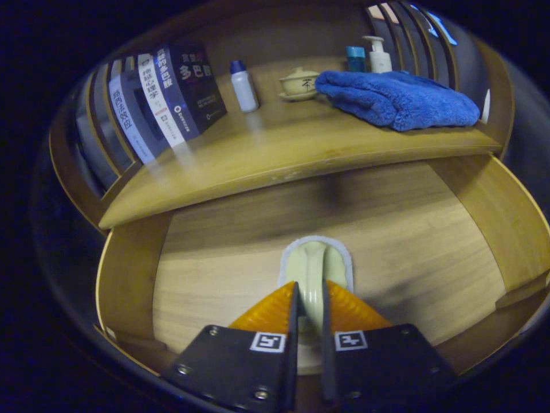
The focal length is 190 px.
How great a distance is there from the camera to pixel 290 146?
15.9cm

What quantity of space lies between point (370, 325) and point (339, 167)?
0.123m

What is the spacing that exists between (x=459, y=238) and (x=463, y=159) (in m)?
0.125

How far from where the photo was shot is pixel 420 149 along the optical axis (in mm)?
118

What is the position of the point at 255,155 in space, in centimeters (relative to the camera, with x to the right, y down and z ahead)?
(-1.9, -5.2, 16.3)

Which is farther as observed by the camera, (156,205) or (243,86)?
(243,86)

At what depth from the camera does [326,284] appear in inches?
4.97

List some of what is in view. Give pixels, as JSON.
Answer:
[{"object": "open drawer", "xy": [474, 201]}]

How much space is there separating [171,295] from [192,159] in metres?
0.210

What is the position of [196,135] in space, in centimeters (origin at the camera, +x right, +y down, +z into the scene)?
(-14.2, -14.0, 28.4)

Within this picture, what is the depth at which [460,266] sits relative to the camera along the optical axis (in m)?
0.118

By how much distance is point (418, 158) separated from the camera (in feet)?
0.400

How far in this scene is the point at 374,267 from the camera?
16.6 centimetres

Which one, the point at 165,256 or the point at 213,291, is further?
the point at 165,256

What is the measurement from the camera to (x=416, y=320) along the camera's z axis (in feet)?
0.340

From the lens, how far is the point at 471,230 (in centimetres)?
13.7

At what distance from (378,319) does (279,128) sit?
227 millimetres

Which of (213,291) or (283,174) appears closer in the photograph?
(283,174)
